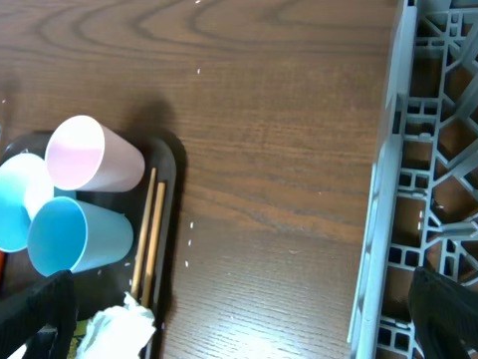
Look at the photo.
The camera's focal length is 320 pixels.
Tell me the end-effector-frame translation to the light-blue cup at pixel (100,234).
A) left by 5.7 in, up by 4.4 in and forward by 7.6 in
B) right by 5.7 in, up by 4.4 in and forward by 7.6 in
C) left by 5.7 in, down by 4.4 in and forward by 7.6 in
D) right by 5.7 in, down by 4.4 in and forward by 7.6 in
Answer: C)
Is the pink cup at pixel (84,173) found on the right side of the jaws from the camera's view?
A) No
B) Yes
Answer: A)
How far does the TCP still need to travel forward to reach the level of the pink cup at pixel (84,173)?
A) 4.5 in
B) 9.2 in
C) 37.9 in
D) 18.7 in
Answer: B)
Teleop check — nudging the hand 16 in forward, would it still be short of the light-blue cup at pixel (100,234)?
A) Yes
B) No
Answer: B)
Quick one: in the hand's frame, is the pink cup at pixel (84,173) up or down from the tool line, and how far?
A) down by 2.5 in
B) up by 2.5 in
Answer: A)
